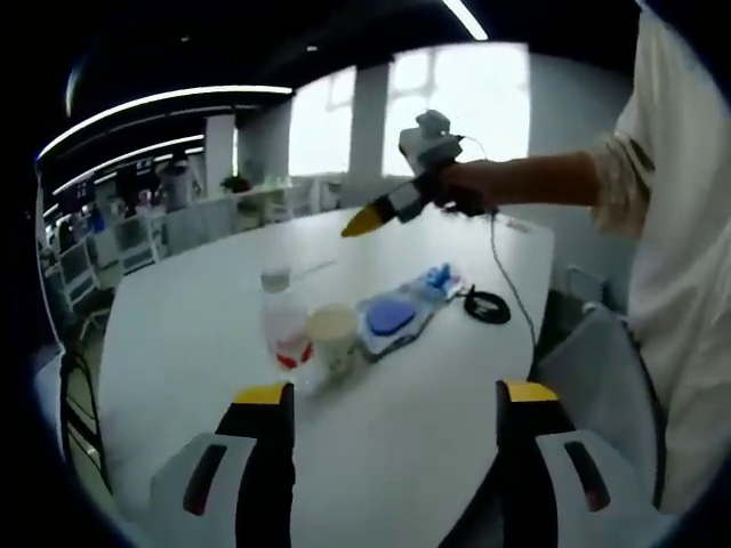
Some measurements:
Can you tell me whether pixel 306,345 or pixel 191,242 is closer to the camera?
(a) pixel 306,345
(b) pixel 191,242
(a)
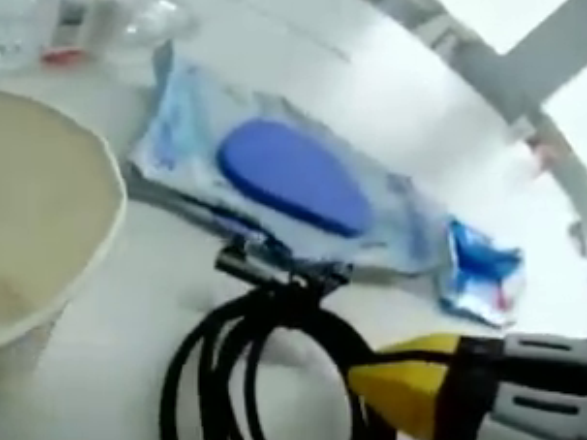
Can you tell me whether pixel 268,28 or pixel 165,423 is closer to the camera?
(a) pixel 268,28
(b) pixel 165,423
(b)
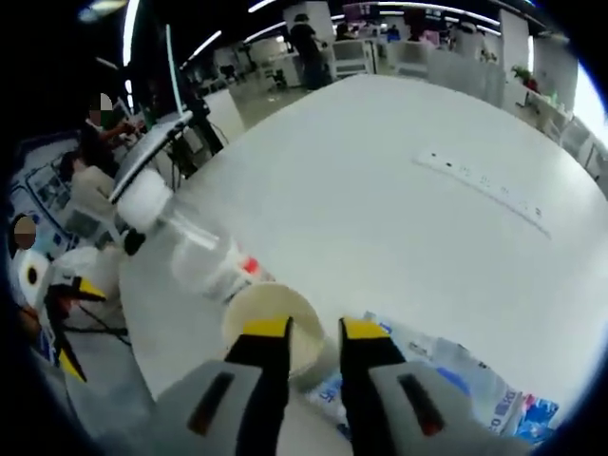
Can you tell me whether pixel 393,281 or pixel 154,206 is closer to the camera?
(a) pixel 393,281
(b) pixel 154,206
(b)
